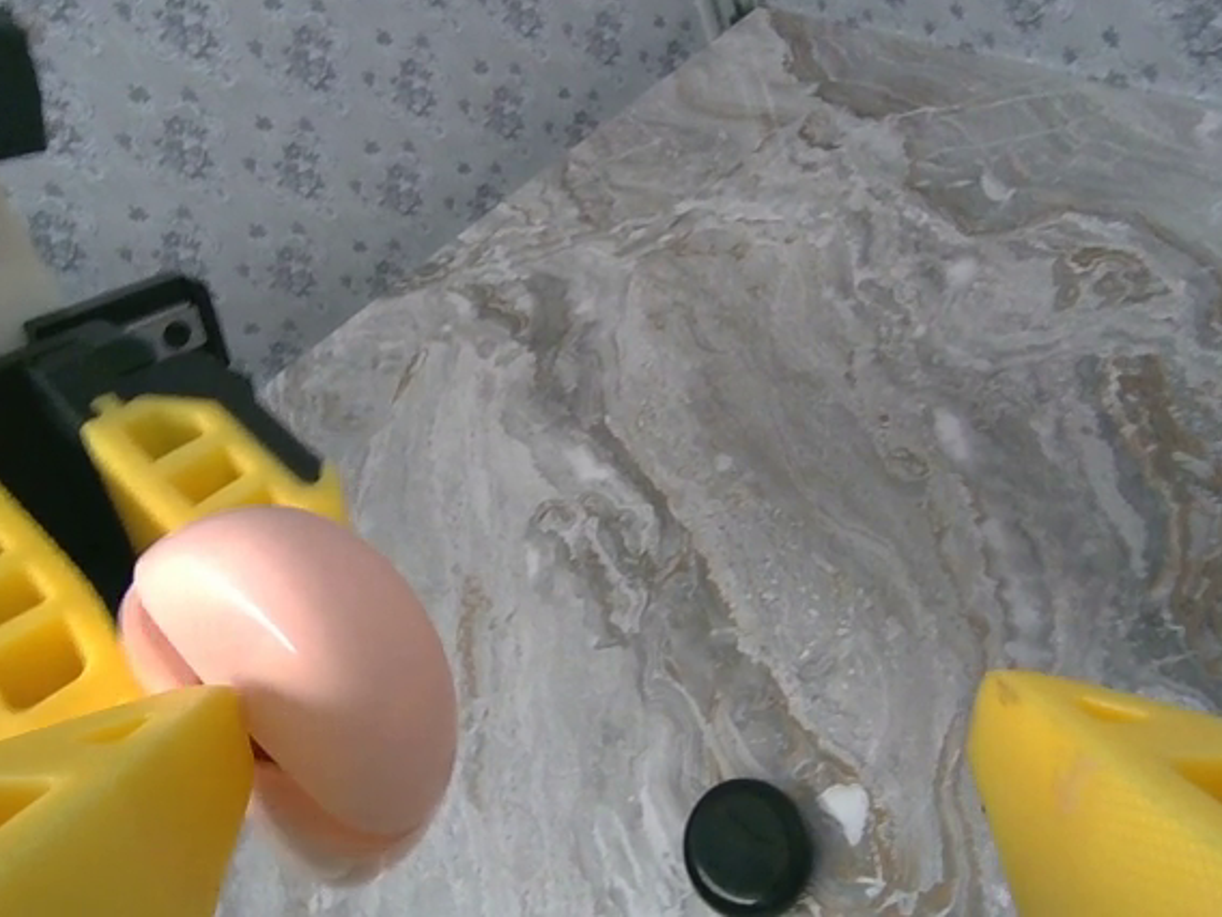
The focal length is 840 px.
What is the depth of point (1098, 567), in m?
0.340
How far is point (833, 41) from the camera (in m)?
0.665
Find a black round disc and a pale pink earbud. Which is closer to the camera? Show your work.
Black round disc: pixel (749, 847), depth: about 30.8 cm
Pale pink earbud: pixel (270, 603), depth: about 9.0 cm
Compare the depths: 9.0 < 30.8
Closer to the camera: pale pink earbud
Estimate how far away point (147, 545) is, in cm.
14.0
